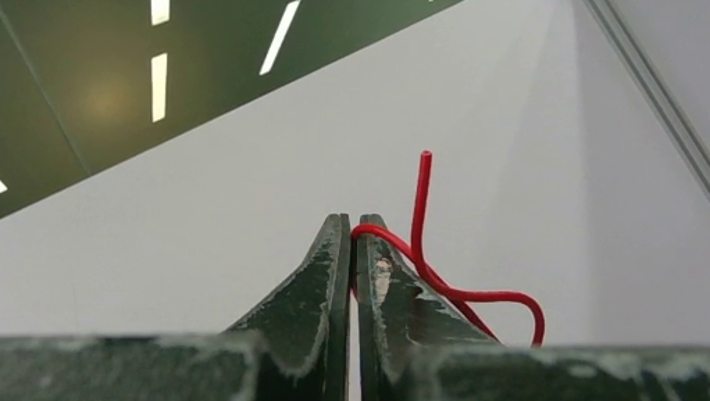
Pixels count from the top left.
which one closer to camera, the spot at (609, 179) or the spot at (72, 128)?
spot at (609, 179)
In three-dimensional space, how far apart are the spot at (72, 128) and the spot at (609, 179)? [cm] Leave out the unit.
286
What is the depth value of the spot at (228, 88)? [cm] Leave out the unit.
352
